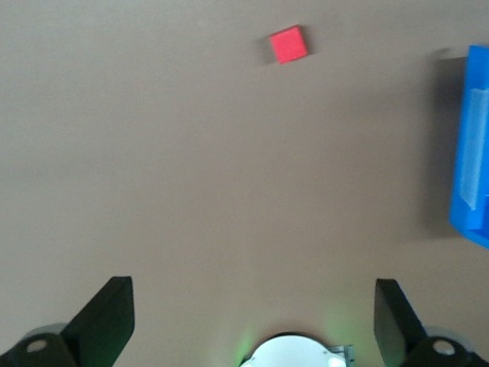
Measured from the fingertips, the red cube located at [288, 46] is 37.7 centimetres away.
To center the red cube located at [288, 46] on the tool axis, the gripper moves 1.9 centimetres right and 15.8 centimetres up.
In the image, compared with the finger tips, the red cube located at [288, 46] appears higher.
